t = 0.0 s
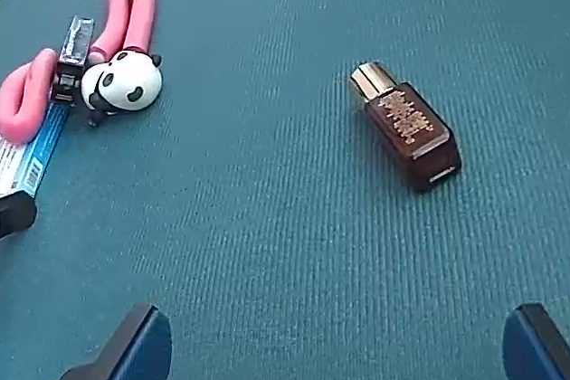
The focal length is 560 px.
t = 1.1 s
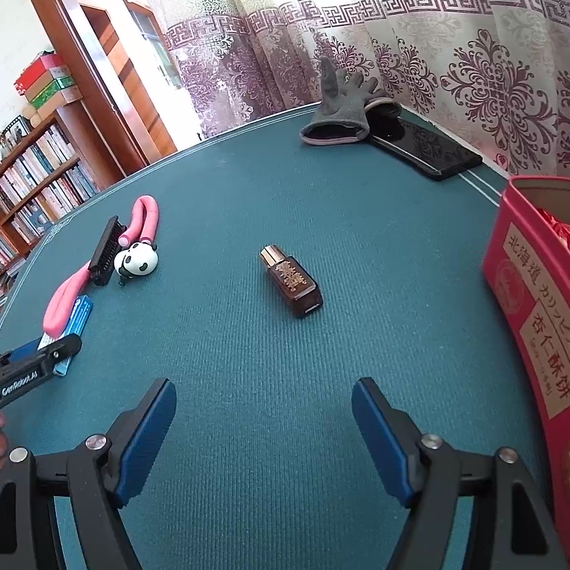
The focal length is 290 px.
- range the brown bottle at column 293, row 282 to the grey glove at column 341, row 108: 291 mm
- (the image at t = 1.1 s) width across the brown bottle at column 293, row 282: 20 mm
